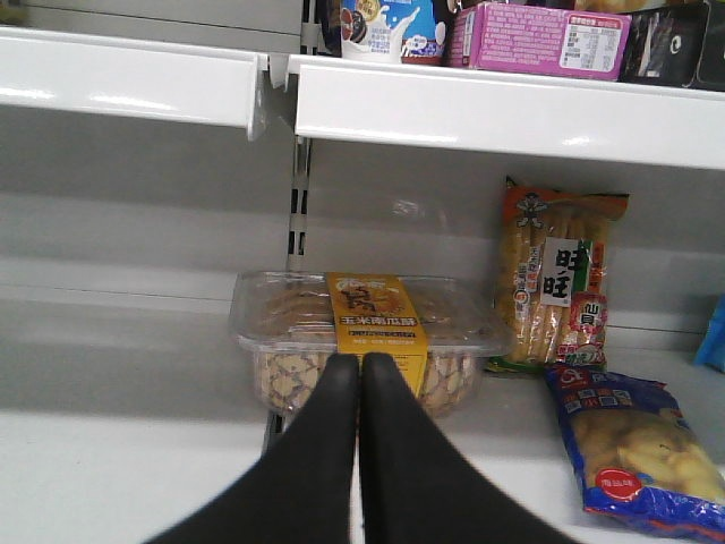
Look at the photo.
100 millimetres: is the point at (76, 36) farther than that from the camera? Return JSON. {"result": true}
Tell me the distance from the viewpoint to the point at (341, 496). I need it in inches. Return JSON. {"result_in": 2.7}
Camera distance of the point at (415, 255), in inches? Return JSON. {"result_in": 25.3}
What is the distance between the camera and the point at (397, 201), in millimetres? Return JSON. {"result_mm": 620}
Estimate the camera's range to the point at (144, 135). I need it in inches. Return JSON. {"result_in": 23.2}
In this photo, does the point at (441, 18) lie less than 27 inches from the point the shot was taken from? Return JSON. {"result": true}
